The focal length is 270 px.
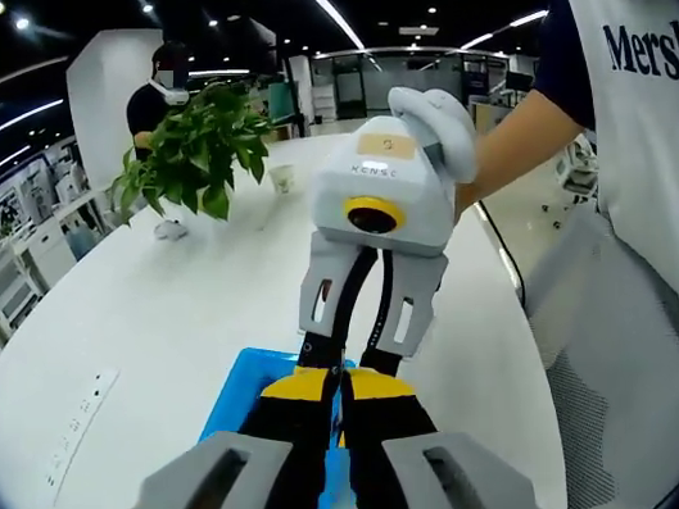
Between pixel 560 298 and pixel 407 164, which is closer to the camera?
pixel 407 164

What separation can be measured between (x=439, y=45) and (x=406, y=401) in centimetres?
662.6

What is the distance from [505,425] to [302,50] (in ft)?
22.168

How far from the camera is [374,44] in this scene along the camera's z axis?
4.590m

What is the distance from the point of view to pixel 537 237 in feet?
5.718

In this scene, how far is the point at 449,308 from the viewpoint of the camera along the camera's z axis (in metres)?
0.343

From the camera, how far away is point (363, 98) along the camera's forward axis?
5350 millimetres

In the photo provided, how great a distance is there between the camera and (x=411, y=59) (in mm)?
4665

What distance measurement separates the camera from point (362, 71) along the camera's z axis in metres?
5.005

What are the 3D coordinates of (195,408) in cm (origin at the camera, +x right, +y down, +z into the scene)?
(-16.7, 18.3, 24.7)

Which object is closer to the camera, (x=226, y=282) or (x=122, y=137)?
(x=226, y=282)

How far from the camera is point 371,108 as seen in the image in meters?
5.452

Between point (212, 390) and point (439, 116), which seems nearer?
point (439, 116)

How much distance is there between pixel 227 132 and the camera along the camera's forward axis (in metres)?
0.464

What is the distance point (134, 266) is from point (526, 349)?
2.624 ft

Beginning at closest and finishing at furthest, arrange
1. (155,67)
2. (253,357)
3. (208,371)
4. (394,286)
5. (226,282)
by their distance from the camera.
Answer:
(394,286)
(253,357)
(208,371)
(226,282)
(155,67)

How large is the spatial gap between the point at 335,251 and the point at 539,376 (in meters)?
0.282

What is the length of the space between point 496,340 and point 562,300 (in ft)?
0.370

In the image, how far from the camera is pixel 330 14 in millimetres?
3326

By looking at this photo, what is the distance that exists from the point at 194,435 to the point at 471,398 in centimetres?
30.2

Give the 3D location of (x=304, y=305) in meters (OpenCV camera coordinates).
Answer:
(-0.021, 0.031, 0.162)

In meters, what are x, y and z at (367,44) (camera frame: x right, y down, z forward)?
(0.652, -4.629, 4.611)

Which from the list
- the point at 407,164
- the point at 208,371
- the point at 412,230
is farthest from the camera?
the point at 208,371
